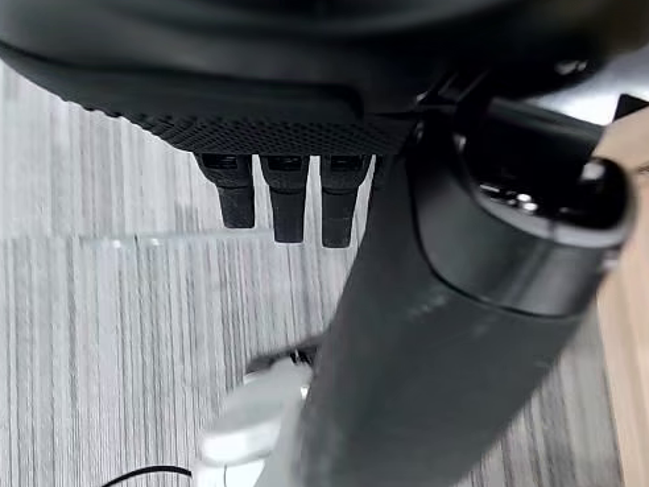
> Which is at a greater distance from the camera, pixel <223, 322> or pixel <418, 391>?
Pixel <223, 322>.
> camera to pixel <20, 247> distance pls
58.3 cm.
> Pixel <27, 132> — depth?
60.2 cm.
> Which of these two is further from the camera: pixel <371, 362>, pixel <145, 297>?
Pixel <145, 297>.
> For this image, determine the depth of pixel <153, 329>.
59.5 cm.
